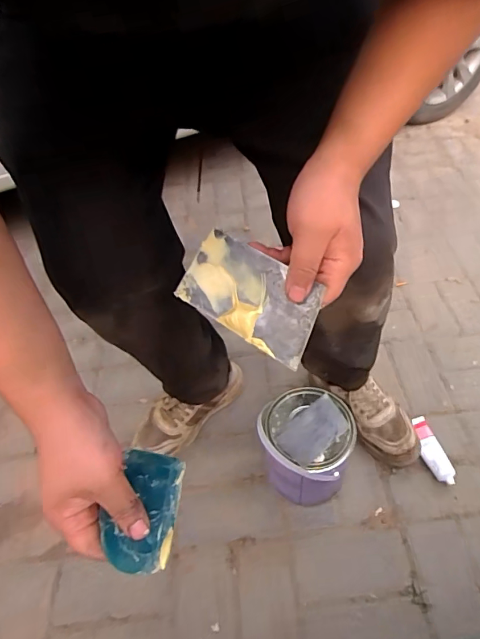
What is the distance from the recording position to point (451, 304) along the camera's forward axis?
1133mm

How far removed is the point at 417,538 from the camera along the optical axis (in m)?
0.780

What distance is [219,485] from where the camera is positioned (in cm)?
86.0

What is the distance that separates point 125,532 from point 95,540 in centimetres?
2.3

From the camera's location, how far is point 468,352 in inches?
40.80

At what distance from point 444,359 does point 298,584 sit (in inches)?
23.11

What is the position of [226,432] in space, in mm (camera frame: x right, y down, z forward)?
(-28, 236, 938)

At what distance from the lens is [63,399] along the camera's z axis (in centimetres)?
35.9

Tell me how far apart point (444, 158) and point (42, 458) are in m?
1.695

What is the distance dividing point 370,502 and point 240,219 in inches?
36.55

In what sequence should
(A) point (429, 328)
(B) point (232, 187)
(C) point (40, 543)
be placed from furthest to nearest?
1. (B) point (232, 187)
2. (A) point (429, 328)
3. (C) point (40, 543)

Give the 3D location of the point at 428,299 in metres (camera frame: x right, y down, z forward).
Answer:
(0.502, -0.054, 1.146)

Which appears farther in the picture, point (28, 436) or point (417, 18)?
point (28, 436)

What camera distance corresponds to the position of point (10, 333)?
353 millimetres

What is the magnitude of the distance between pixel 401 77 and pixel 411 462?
2.316 ft

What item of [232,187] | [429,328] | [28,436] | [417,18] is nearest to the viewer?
[417,18]

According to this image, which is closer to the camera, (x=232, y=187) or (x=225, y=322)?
(x=225, y=322)

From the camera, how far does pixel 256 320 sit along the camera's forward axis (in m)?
0.388

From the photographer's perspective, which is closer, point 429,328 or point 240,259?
point 240,259

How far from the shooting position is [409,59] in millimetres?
334

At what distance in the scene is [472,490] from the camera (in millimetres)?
827

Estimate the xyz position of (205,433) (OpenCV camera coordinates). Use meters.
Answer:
(-0.071, 0.237, 0.933)

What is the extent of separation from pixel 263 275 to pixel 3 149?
1.255 feet
